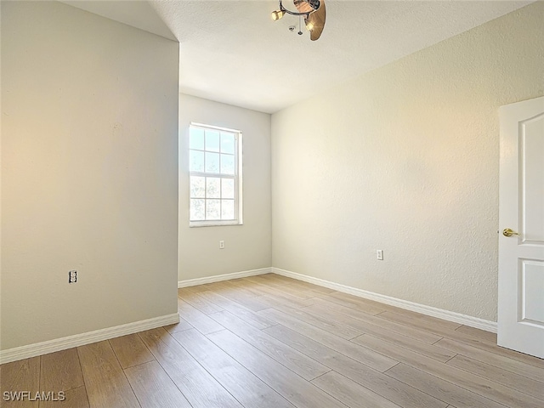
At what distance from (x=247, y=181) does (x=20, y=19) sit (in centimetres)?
311

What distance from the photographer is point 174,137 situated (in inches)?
113

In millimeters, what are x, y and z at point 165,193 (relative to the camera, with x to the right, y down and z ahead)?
(-991, -99, 2797)

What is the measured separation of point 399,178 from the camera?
326 centimetres

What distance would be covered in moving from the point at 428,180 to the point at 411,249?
73 centimetres

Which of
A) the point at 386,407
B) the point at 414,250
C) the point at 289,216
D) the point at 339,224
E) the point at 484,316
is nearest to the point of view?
the point at 386,407

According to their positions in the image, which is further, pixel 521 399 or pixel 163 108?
pixel 163 108

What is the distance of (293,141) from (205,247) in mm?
2070

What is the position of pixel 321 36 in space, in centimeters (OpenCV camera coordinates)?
(46, -155, 277)

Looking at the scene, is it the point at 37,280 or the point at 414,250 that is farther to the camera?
the point at 414,250

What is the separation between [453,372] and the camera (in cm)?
193

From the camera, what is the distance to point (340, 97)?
389 centimetres

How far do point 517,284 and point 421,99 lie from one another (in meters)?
1.88

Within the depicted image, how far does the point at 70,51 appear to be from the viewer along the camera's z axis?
237 cm

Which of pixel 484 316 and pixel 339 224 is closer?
pixel 484 316

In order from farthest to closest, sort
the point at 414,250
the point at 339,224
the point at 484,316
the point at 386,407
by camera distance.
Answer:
1. the point at 339,224
2. the point at 414,250
3. the point at 484,316
4. the point at 386,407

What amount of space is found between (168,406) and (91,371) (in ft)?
2.37

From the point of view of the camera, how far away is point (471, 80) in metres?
2.70

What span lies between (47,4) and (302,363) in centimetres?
324

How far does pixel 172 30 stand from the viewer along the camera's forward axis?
8.79 feet

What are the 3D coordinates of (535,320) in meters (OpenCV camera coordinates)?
(1.90, 0.84, 2.17)

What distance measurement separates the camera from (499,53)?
8.29 feet

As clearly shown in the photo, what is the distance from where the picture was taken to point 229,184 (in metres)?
4.67
